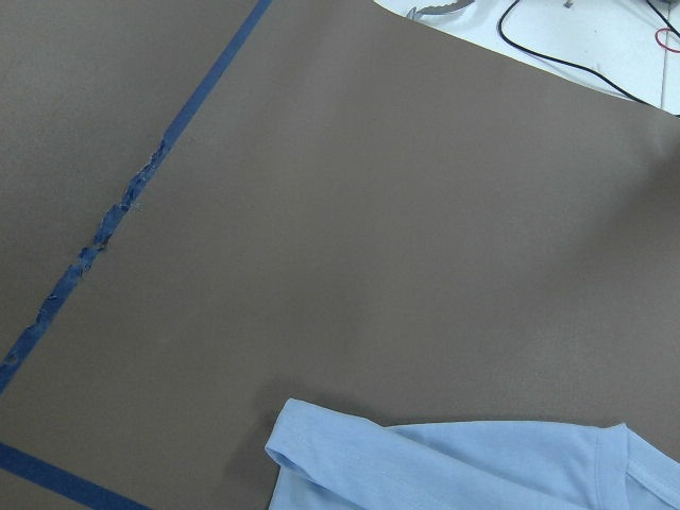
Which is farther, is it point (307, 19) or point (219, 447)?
point (307, 19)

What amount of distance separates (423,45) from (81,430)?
363 mm

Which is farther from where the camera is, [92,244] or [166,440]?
[92,244]

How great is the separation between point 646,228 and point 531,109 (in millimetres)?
123

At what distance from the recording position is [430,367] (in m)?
0.29

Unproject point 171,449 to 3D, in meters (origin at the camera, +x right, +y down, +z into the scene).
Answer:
(-0.086, 0.098, 0.253)

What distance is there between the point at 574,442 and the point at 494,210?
154mm

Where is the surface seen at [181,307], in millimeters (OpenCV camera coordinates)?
(-92, 29, 285)

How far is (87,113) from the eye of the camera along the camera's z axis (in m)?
0.33

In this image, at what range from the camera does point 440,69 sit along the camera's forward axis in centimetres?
39.5

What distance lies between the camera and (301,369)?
0.28 metres

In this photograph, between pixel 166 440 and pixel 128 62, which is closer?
pixel 166 440

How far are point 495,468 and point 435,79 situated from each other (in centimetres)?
28.3

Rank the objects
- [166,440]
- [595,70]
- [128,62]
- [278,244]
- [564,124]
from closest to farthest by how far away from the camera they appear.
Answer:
[166,440] → [278,244] → [128,62] → [564,124] → [595,70]

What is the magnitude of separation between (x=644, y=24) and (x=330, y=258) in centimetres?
59.1

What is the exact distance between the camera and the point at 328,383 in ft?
0.91

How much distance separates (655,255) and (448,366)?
178 mm

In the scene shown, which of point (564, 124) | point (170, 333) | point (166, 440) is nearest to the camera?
point (166, 440)

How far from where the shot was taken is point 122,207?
30.6cm

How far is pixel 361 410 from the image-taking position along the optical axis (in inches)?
10.80

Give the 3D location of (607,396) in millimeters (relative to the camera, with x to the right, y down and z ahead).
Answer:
(161, 84, 297)

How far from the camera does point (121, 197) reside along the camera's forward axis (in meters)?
0.31

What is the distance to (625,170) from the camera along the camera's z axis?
0.38 m
